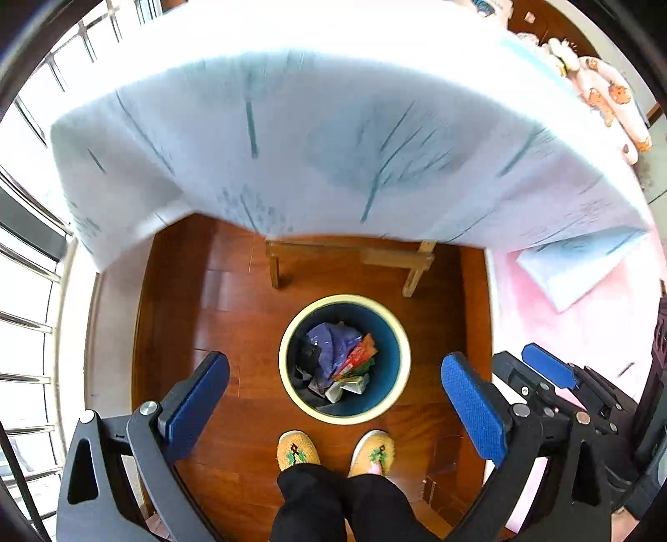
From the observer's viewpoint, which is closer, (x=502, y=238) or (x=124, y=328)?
(x=502, y=238)

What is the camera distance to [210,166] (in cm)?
15.6

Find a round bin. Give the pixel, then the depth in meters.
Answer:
(399, 333), 0.472 meters

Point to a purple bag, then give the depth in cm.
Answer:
(333, 338), 55.4 cm

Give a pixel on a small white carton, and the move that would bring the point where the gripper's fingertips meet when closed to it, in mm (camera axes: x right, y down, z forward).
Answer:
(354, 384), offset (48, 189, 403)

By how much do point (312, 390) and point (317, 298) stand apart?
0.258 m

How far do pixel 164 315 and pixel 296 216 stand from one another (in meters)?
0.667

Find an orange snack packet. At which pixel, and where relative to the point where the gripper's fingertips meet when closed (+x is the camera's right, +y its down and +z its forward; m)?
[359,355], offset (0.053, 0.110, 0.364)

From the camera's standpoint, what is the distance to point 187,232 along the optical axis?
735mm

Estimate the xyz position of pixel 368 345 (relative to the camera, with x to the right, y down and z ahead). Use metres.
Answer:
(0.075, 0.130, 0.514)

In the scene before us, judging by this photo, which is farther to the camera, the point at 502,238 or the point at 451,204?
the point at 502,238

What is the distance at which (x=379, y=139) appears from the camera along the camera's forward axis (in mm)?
133

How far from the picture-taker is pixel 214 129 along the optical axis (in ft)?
0.404

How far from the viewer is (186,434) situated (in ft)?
0.216

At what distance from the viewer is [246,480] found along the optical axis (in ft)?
1.824

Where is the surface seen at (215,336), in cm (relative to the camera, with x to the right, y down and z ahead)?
(-33.0, 15.4, 66.3)

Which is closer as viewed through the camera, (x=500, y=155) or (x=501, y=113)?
(x=501, y=113)

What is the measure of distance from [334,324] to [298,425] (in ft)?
1.028

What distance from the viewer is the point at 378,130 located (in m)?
0.126

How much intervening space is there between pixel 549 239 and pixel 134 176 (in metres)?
0.435

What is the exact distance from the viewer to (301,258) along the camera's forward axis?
2.458 feet
